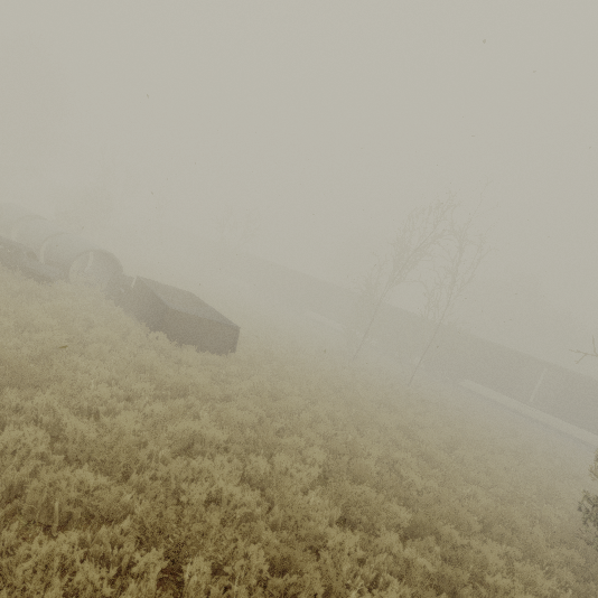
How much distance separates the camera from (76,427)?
5264 millimetres

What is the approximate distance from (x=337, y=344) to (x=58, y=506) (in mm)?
28084

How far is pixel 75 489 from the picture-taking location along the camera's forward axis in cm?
412

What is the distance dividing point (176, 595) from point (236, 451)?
314 cm

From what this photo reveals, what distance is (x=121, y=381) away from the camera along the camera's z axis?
8292mm

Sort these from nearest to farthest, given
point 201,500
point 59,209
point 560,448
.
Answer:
point 201,500, point 560,448, point 59,209

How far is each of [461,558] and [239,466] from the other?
4347 millimetres

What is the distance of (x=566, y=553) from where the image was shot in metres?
7.76

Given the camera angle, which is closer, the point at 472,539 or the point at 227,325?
the point at 472,539

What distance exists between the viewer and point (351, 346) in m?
25.2

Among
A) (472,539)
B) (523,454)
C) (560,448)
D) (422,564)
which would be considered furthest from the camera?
(560,448)

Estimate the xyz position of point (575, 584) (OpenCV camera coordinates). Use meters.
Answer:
(5.55, 5.77, 7.03)

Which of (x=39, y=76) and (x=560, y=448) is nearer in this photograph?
(x=560, y=448)

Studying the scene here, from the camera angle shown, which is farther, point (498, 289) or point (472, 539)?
point (498, 289)

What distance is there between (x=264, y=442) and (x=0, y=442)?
15.0 ft

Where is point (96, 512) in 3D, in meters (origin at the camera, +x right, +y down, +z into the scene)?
(-2.63, 2.78, 4.39)

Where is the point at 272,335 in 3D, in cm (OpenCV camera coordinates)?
(-159, 224, 2112)

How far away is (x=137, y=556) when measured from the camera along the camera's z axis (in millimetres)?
3690

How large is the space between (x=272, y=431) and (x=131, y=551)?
4.69m

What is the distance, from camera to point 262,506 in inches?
219
